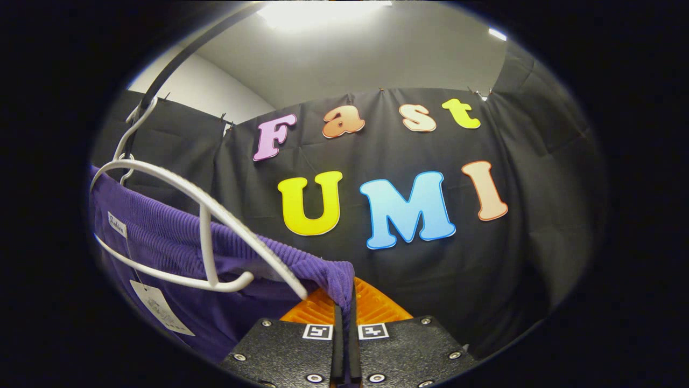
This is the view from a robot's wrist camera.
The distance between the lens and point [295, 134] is 902mm.
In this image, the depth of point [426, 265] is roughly 565mm.
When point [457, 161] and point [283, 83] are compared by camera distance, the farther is point [283, 83].
